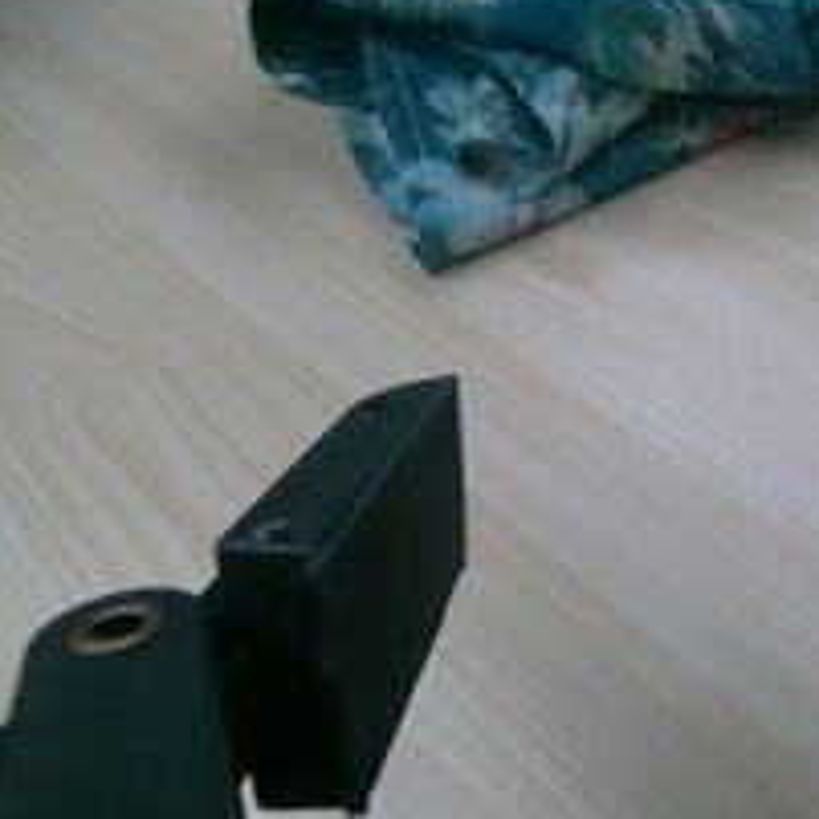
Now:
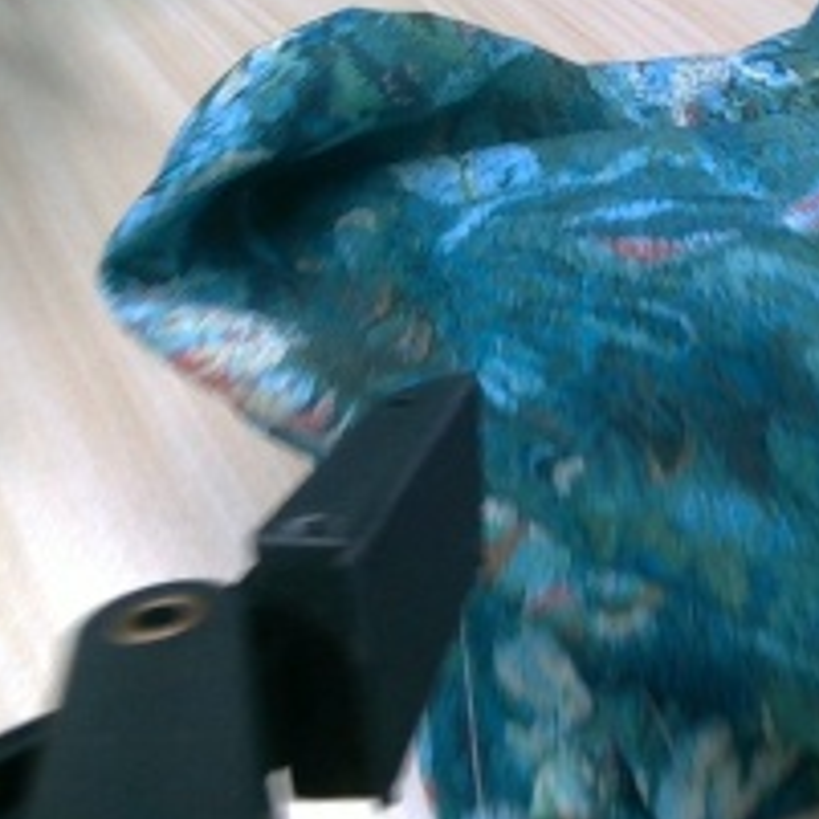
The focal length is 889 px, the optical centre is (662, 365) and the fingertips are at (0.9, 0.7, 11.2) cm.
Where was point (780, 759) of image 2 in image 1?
[624, 111]
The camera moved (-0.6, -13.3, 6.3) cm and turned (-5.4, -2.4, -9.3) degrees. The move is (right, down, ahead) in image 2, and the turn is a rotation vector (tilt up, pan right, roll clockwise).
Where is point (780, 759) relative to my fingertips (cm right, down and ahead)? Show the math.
Same point in image 1: (624, 111)
Lens distortion: small
Without the rotation = (624, 111) rotated by (5.4, 2.4, 9.3) degrees = (710, 18)
Parallax in y = 18 − 759 = -741 px
Pixels from centre = 18 − 365 = -347 px
Depth = (focal length × move down − pixels from centre × move ahead) / parallax = (889 × (-13.3) − (-347) × 6.3) / (-741) = (-11823.7 − (-2186.1)) / (-741) = -9637.6 / (-741) = 13.0 cm
Right of the camera = (x − centre x) × depth / focal length = (780 − 662) × 13.0 / 889 = 1.7 cm
Down from the camera = (y − centre y) × depth / focal length = (759 − 365) × 13.0 / 889 = 5.8 cm
From the fingertips = (right, down, depth) − fingertips = (1.7, 5.8, 13.0) − (0.9, 0.7, 11.2) = (0.8, 5.1, 1.8) cm
Is that point where the fingertips would close? no
